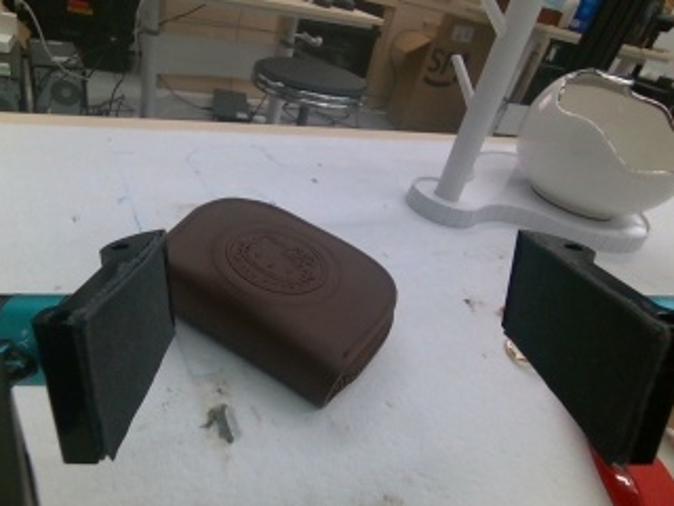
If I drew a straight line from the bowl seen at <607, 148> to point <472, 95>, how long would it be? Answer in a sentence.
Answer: Point <472, 95> lies at a distance from the bowl seen at <607, 148> of about 11.1 centimetres.
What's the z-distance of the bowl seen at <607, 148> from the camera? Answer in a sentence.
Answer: The bowl seen at <607, 148> is at a depth of 35.8 centimetres.
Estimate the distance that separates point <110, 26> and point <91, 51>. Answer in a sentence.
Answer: A straight line from point <110, 26> to point <91, 51> would be 16.9 centimetres long.
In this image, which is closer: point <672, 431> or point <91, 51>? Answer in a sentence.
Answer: Of point <91, 51> and point <672, 431>, the one nearer the lens is point <672, 431>.
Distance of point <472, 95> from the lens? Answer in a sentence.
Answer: Point <472, 95> lies at roughly 34.1 centimetres from the camera.
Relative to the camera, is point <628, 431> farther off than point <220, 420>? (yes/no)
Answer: no
